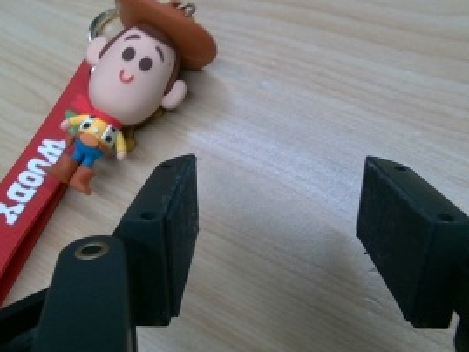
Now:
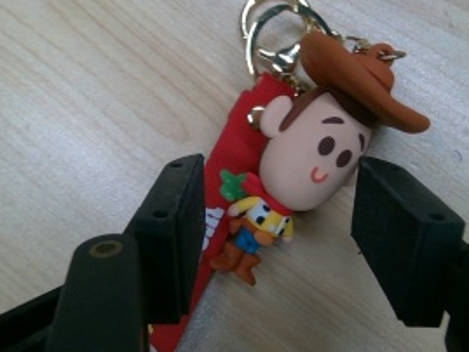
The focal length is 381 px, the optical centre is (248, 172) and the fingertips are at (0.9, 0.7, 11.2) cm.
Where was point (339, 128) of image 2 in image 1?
[138, 42]
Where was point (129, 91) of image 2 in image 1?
[6, 88]
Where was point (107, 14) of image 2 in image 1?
out of view
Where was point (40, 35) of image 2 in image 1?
out of view
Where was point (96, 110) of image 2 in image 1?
out of view
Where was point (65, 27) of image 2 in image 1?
out of view
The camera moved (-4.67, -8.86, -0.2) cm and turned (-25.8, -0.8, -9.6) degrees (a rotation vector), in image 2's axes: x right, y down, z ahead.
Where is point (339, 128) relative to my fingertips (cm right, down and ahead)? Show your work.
Match in image 1: (138, 42)
Lens distortion: small
Corrected for the turn = (138, 42) rotated by (25.8, 0.8, 9.6) degrees = (156, -228)
Shift in y = -228 − 128 = -356 px
Pixels from centre = -228 − 172 = -400 px
Depth = (focal length × move down − pixels from centre × move ahead) / shift = (381 × (-8.86) − (-400) × (-0.2)) / (-356) = (-3375.66 − 80) / (-356) = -3455.66 / (-356) = 9.7 cm
Right of the camera = (x − centre x) × depth / focal length = (339 − 248) × 9.7 / 381 = 2.3 cm
Down from the camera = (y − centre y) × depth / focal length = (128 − 172) × 9.7 / 381 = -1.1 cm
From the fingertips = (right, down, depth) − fingertips = (2.3, -1.1, 9.7) − (0.9, 0.7, 11.2) = (1.4, -1.8, -1.5) cm
Between the fingers? no
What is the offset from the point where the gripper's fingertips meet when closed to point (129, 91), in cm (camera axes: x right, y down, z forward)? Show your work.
Match in image 1: (6, 88)
Lens distortion: small
Corrected for the turn = (6, 88) rotated by (25.8, 0.8, 9.6) degrees = (-13, -181)
Shift in y = -181 − 91 = -272 px
Pixels from centre = -181 − 172 = -353 px
Depth = (focal length × move down − pixels from centre × move ahead) / shift = (381 × (-8.86) − (-353) × (-0.2)) / (-272) = (-3375.66 − 70.6) / (-272) = -3446.26 / (-272) = 12.7 cm
Right of the camera = (x − centre x) × depth / focal length = (129 − 248) × 12.7 / 381 = -4.0 cm
Down from the camera = (y − centre y) × depth / focal length = (91 − 172) × 12.7 / 381 = -2.7 cm
From the fingertips = (right, down, depth) − fingertips = (-4.0, -2.7, 12.7) − (0.9, 0.7, 11.2) = (-4.9, -3.4, 1.5) cm
Between the fingers? no
